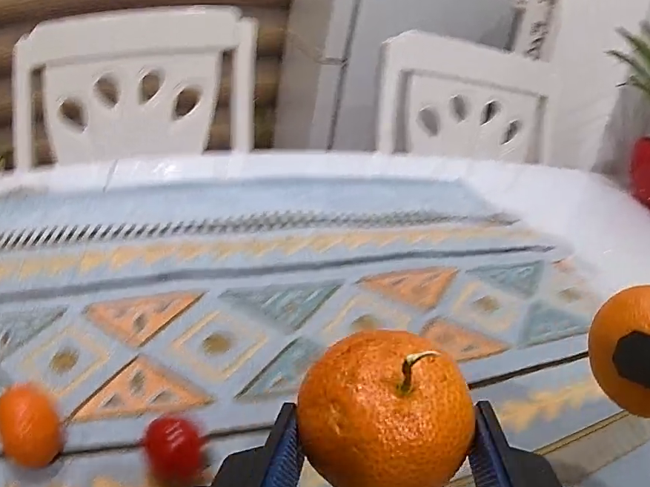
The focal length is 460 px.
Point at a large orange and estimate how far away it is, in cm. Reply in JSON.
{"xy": [385, 436], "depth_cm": 9.8}
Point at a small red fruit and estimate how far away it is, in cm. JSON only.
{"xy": [170, 436], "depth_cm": 18.6}
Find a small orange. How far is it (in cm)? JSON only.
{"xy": [27, 420], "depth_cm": 16.3}
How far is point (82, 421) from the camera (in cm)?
20.4
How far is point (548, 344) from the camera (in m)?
0.334
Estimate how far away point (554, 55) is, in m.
0.825
